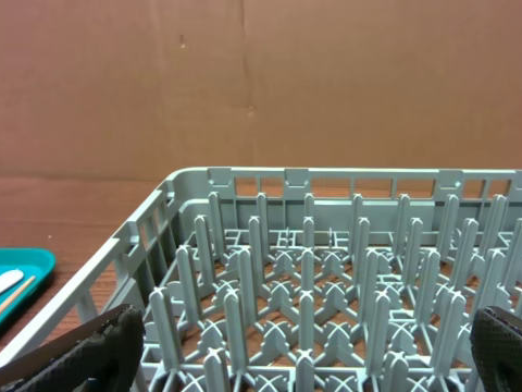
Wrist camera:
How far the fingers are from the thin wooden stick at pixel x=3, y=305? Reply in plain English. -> Approximately 40.1 centimetres.
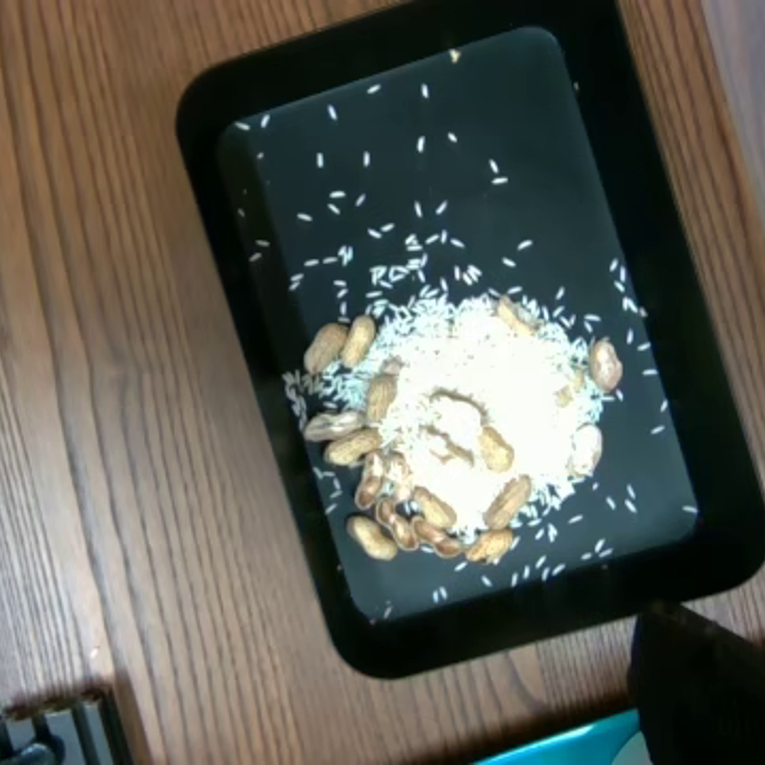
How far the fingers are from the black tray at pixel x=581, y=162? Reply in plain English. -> Approximately 28.8 centimetres.
